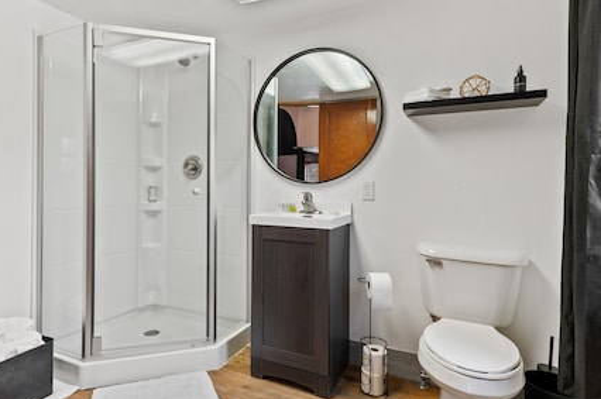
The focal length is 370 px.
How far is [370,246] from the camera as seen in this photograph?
242cm

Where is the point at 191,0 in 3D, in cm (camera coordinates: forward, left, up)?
(223, 69, 124)

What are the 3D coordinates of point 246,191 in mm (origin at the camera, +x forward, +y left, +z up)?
(2721, 414, 65)

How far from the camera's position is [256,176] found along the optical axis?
8.95ft

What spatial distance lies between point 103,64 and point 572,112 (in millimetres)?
2324

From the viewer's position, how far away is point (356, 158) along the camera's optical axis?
243cm

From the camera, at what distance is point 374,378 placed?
211 cm

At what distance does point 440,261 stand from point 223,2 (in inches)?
77.9

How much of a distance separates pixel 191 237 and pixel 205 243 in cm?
19

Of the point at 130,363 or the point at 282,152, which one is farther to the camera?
the point at 282,152

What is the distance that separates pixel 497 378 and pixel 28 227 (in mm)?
2547

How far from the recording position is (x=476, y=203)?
217cm

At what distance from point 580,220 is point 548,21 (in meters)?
1.27

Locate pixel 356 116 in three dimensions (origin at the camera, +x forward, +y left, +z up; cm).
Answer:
(242, -34, 54)

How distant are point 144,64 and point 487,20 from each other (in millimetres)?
2124

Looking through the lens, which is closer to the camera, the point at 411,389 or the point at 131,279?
the point at 411,389

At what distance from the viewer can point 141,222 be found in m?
2.78

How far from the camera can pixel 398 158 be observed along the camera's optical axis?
2.34 metres

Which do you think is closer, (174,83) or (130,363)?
(130,363)

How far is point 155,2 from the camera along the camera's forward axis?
2229 millimetres

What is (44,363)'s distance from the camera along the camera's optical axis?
1859 mm
